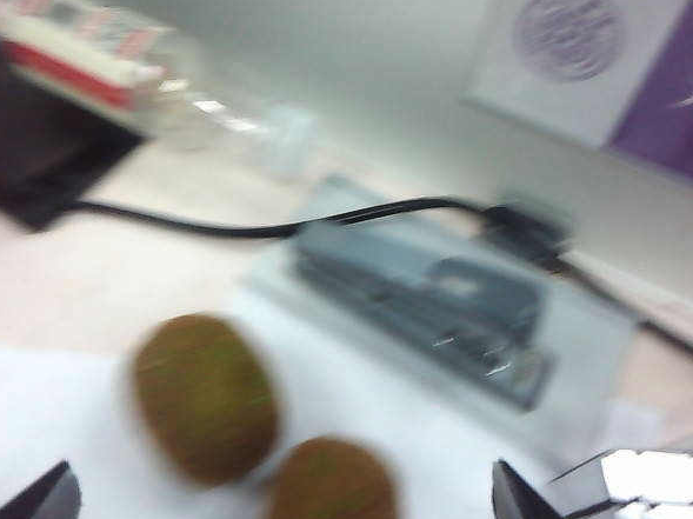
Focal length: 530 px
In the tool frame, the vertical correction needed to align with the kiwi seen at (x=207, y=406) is 71 millimeters down.
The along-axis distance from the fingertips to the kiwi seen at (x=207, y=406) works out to 80 millimeters.
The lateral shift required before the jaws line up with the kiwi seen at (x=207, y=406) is 40 millimeters left.
